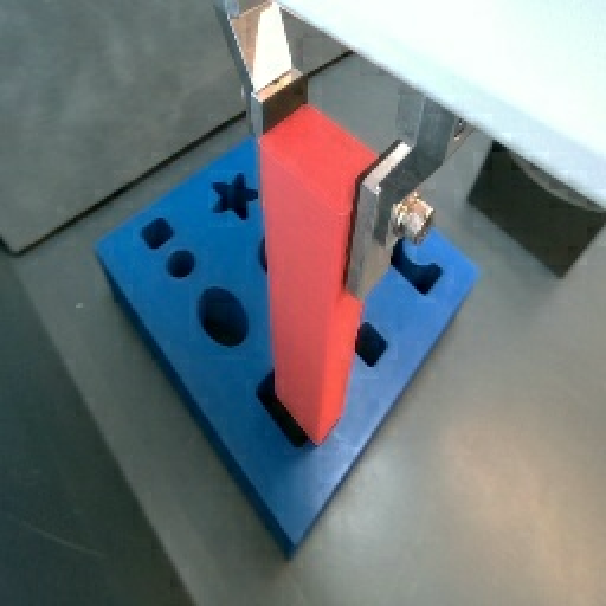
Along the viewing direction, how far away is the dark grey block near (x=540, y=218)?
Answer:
Approximately 381 millimetres.
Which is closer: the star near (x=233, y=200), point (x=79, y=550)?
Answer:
Point (x=79, y=550) is closer.
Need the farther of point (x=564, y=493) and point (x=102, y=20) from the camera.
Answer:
I'd go with point (x=102, y=20).
